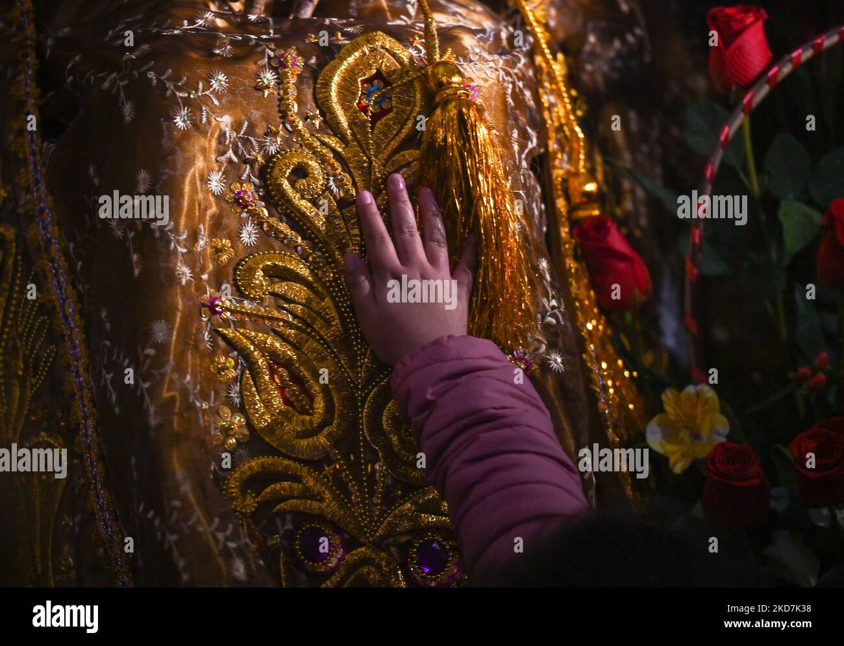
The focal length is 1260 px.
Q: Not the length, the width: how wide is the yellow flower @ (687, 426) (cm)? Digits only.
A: 6.3
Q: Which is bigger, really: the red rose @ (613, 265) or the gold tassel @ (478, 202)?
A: gold tassel
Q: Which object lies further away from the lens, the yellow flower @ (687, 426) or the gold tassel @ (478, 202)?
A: yellow flower
